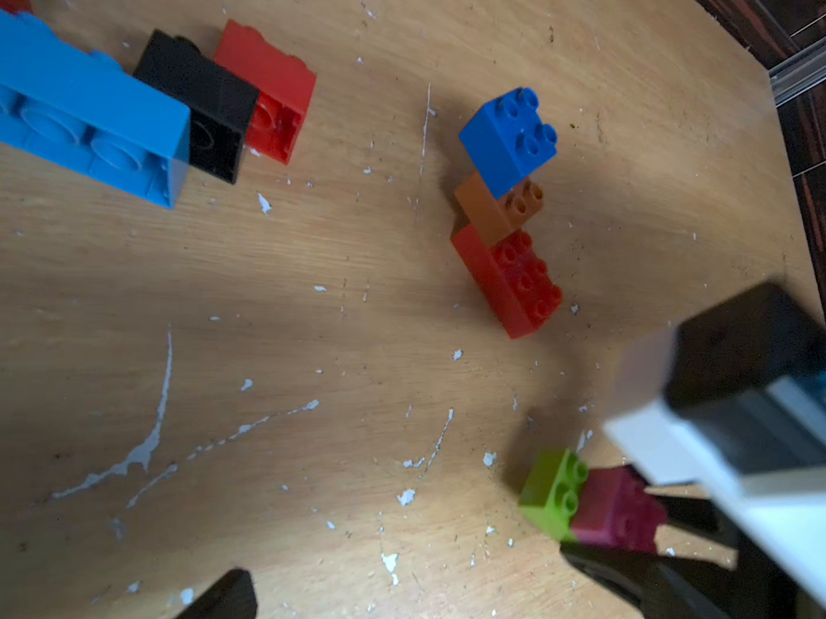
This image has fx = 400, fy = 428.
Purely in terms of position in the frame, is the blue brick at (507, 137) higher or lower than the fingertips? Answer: higher
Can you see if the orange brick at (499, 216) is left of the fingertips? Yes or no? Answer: no
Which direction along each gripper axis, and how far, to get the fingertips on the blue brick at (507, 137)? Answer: right 1.1 inches, up 3.6 inches and forward 5.2 inches
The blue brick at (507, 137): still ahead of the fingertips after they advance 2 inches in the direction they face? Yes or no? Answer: yes
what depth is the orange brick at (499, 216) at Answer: 7.5 inches
